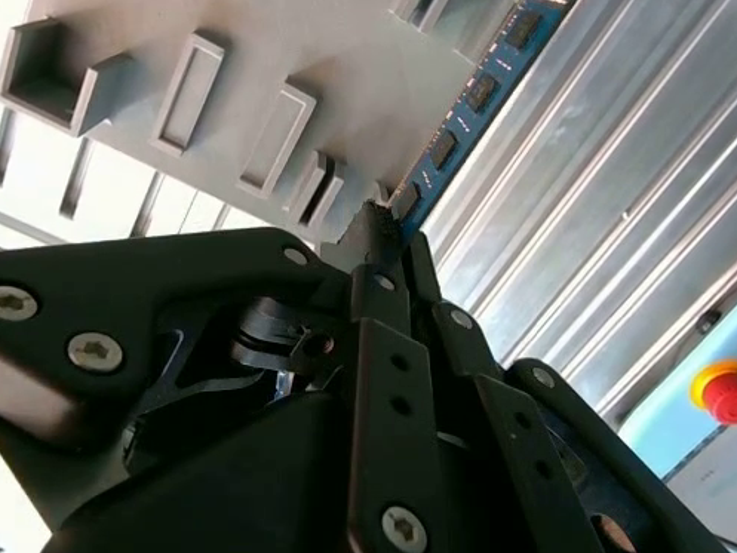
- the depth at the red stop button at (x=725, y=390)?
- I'd estimate 334 mm.
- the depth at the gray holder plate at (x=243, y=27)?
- I'd estimate 273 mm.
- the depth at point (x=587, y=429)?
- I'd estimate 115 mm.
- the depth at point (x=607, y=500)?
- I'd estimate 107 mm.
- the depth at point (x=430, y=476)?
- I'd estimate 77 mm.
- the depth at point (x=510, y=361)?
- I'd estimate 380 mm.
